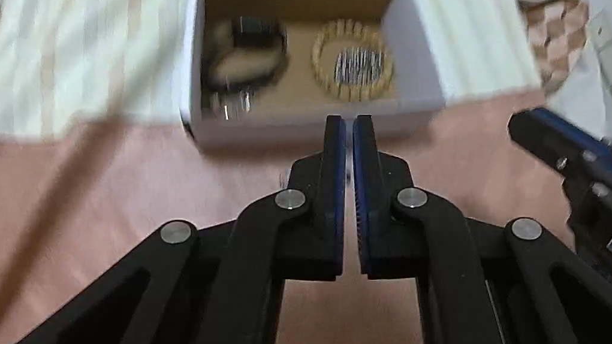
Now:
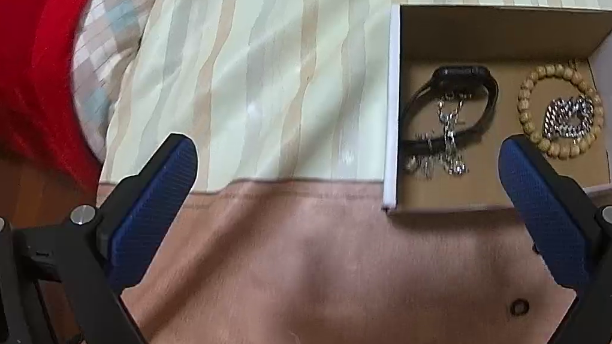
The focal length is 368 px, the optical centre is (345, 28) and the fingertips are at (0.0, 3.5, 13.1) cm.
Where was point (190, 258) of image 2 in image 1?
[41, 192]
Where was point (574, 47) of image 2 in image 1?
[364, 10]
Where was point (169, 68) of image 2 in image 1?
[22, 33]
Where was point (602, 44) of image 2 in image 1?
[388, 6]
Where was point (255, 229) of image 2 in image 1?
[91, 164]
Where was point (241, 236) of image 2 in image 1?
[80, 170]
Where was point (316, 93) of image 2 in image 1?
[138, 47]
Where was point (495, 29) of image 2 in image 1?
out of view
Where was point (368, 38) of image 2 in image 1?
[182, 3]
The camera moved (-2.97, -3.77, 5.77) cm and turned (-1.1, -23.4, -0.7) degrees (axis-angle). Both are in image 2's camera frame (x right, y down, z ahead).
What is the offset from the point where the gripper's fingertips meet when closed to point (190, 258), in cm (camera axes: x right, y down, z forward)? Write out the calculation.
Same point in image 1: (41, 192)
Lens distortion: noticeable, but triangulation still works here
With the camera's turn undone = (41, 192) rotated by (1.1, 23.4, 0.7) degrees = (238, 150)
Parallax in y = 150 - 258 = -108 px
Pixels from centre = 150 - 28 = 122 px
Depth = (focal length × move down - pixels from centre × move ahead) / parallax = (368 × (-3.77) - 122 × 5.77) / (-108) = (-1387.36 - 703.94) / (-108) = -2091.3 / (-108) = 19.4 cm
Right of the camera ≈ -10.3 cm
Down from the camera ≈ 15.2 cm
Offset = (right, down, depth) - fingertips = (-10.3, 15.2, 19.4) - (0.0, 3.5, 13.1) = (-10.3, 11.7, 6.3) cm
Would the fingertips close on that exact spot? no
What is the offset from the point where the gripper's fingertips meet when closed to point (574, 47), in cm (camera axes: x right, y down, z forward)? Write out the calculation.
Same point in image 1: (364, 10)
Lens distortion: too large to triangulate
Depth by eye ≈ 24.4 cm
Right of the camera ≈ 17.6 cm
Down from the camera ≈ 1.4 cm
Offset = (right, down, depth) - fingertips = (17.6, 1.4, 24.4) - (0.0, 3.5, 13.1) = (17.6, -2.1, 11.3) cm
Would the fingertips close on that exact spot? no
